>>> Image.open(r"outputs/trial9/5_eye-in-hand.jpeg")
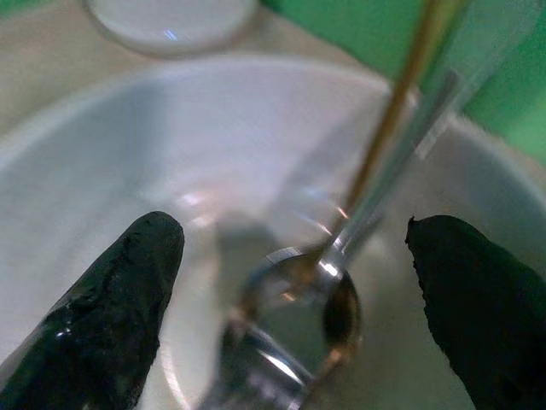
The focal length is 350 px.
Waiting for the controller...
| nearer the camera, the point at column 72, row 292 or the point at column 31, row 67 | point at column 72, row 292 |
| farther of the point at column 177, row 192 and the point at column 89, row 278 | point at column 177, row 192 |
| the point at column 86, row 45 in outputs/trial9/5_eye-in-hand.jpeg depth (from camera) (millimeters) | 223 |
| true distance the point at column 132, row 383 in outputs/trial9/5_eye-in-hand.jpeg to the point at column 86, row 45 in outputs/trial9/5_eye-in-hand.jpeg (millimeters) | 227 |
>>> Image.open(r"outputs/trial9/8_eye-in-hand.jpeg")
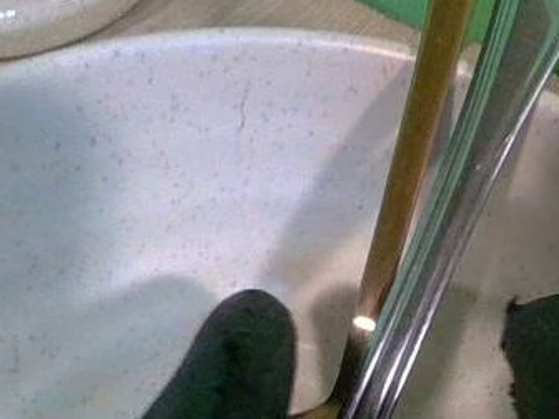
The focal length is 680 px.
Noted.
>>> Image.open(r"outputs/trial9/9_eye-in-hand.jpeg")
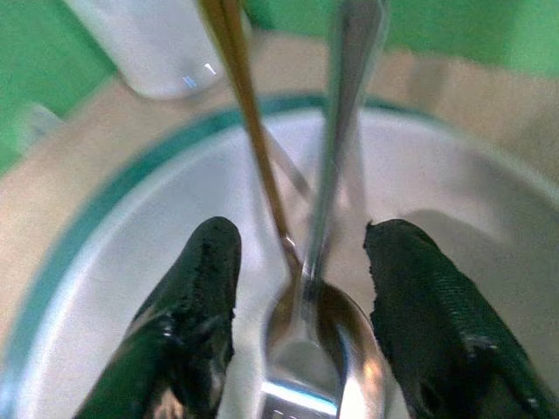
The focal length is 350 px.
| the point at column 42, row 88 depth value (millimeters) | 282 |
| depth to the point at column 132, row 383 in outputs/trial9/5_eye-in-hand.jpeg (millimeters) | 68 |
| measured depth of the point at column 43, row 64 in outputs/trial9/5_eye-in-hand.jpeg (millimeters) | 213 |
